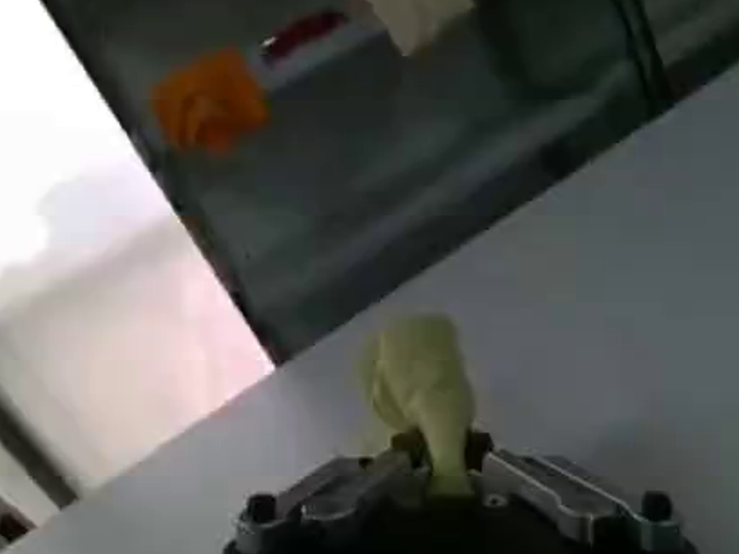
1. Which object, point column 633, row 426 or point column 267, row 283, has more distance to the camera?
Point column 267, row 283.
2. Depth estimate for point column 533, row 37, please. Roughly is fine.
~1.5 m.
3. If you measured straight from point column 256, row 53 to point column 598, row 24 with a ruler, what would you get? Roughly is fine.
~0.8 m.
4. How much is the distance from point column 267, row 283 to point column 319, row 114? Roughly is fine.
~0.5 m.
